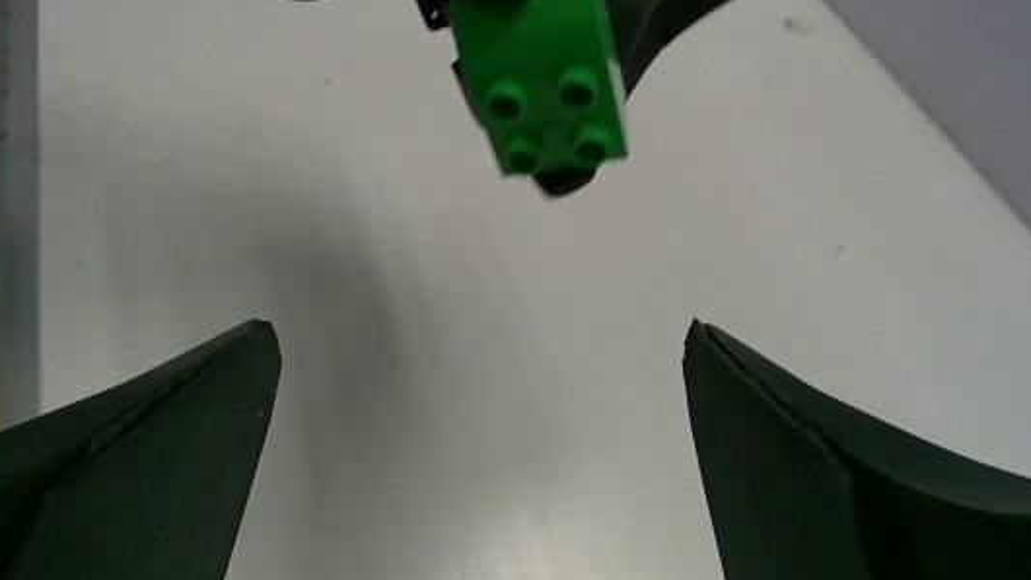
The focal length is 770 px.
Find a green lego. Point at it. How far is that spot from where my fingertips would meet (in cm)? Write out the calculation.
Where the fingertips would meet: at (479, 341), depth ≈ 14.9 cm
Green lego: at (539, 61), depth ≈ 16.2 cm
Ahead = object depth − fingertip depth = 16.2 − 14.9 = 1.3 cm
Right of the fingertips ≈ 1.2 cm
Down from the fingertips ≈ -5.8 cm
Straight-line distance = √(ahead² + right² + down²) = √(1.3² + 1.2² + (-5.8)²) = 6.1 cm
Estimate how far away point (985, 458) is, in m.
0.470
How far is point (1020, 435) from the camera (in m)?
0.482
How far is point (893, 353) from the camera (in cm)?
50.8
